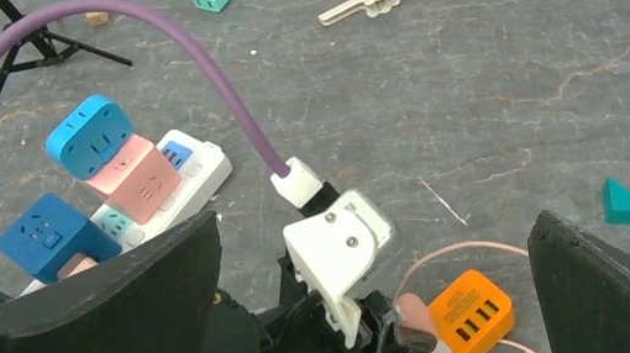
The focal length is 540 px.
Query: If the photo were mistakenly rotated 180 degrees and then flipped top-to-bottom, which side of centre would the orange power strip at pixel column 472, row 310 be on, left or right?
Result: left
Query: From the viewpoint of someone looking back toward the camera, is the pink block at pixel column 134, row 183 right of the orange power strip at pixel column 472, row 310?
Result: yes
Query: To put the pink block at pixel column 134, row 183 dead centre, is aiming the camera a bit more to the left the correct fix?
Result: yes
